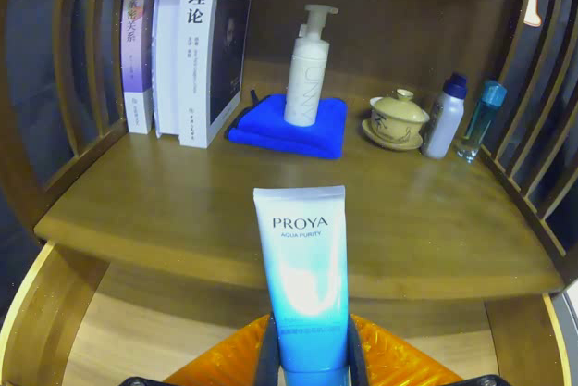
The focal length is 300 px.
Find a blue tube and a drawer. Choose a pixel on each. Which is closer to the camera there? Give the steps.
Blue tube: pixel (303, 282), depth ≈ 12.0 cm
Drawer: pixel (147, 327), depth ≈ 25.2 cm
Compare the depths: 12.0 < 25.2
Closer: blue tube
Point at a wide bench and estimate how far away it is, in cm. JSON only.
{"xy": [174, 208], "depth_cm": 25.1}
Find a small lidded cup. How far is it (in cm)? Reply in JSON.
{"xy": [398, 118], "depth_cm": 35.6}
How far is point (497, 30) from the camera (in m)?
0.35
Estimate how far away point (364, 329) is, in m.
0.12
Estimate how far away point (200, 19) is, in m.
0.23
